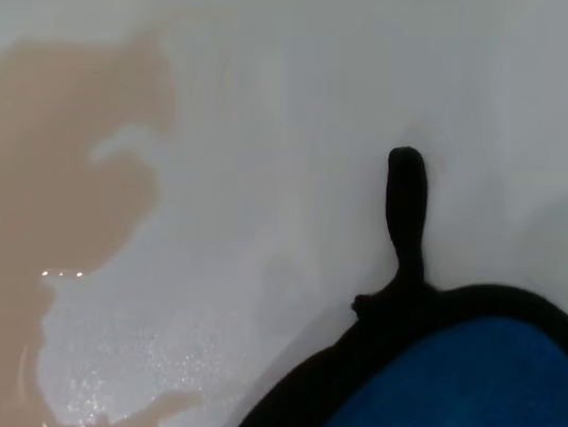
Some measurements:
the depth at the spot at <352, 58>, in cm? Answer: About 18.9 centimetres.
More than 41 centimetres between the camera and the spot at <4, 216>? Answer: No.
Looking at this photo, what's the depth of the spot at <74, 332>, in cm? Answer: About 18.2 centimetres.
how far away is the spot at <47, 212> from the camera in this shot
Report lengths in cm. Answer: About 18.8 centimetres.
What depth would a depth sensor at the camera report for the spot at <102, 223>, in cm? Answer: About 18.6 centimetres.
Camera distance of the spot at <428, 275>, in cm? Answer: About 17.7 centimetres.
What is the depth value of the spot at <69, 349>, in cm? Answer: About 18.1 centimetres.
